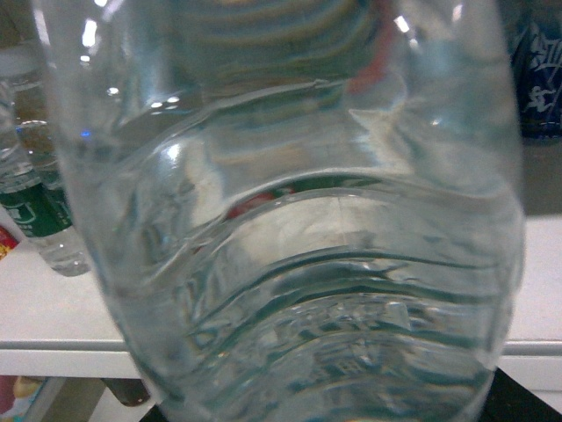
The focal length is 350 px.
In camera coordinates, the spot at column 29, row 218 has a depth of 33.4 centimeters.
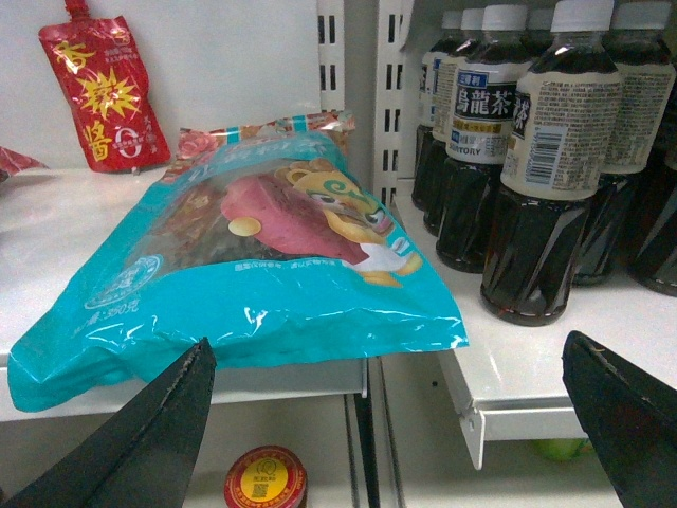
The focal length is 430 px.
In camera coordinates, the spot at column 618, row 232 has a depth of 33.8 centimeters.
